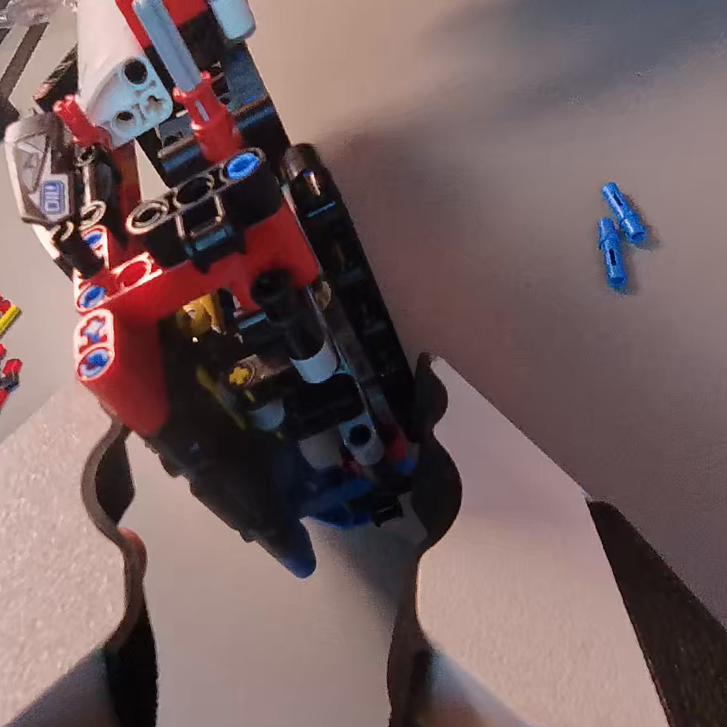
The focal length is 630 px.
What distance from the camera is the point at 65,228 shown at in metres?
0.107

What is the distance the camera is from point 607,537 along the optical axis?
89mm

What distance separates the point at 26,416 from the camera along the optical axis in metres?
0.275

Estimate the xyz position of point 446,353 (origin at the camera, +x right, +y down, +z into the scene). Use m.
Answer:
(0.024, -0.002, 0.212)

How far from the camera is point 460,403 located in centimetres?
11.7

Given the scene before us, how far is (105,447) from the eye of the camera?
9.6 centimetres

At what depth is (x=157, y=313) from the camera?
10.5cm

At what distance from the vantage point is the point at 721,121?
8.84 inches

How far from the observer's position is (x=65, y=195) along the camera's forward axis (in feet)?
0.394

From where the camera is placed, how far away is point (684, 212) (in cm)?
21.0

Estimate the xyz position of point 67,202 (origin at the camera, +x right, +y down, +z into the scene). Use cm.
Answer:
(-6.0, -3.1, 12.1)
